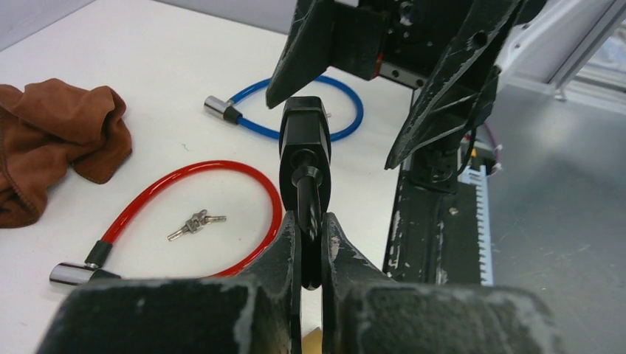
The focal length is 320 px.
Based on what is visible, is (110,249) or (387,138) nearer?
(110,249)

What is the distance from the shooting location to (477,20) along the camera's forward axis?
16.6cm

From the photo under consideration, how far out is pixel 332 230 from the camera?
0.379 feet

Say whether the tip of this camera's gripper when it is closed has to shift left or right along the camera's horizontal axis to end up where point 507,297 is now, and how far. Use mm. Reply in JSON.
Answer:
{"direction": "right", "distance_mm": 22}

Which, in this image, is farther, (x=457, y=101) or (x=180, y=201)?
(x=180, y=201)

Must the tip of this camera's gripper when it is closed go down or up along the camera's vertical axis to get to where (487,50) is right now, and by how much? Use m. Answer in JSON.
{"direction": "up", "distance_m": 0.093}

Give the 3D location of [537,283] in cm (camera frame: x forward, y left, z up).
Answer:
(39.0, -27.0, -13.0)

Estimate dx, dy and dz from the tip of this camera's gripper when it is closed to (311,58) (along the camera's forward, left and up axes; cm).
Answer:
(8.0, 0.2, 10.5)

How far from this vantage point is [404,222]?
42.3 centimetres

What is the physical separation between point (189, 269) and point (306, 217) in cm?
28.0

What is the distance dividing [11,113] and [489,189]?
623mm

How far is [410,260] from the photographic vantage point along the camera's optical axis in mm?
390

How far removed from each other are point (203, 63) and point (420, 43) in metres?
0.476

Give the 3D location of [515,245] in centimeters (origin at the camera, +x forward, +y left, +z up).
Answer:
(42.1, -26.3, -8.9)

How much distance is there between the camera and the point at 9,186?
356 mm

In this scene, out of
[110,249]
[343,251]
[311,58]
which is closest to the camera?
[343,251]

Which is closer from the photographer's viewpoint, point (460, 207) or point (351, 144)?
point (460, 207)

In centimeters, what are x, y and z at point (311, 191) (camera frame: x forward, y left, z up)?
(13.5, 0.3, -0.6)

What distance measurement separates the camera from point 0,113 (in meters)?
0.392

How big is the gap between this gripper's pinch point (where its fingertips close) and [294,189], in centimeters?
1.6

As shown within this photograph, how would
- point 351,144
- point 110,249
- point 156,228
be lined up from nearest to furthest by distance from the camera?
point 110,249 < point 156,228 < point 351,144

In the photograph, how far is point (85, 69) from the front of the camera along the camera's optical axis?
0.540m

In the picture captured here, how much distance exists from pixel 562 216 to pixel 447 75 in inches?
16.63

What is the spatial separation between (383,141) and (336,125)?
0.082m

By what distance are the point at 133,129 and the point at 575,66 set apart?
82.5cm

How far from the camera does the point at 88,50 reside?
57.3 centimetres

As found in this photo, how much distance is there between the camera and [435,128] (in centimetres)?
20.7
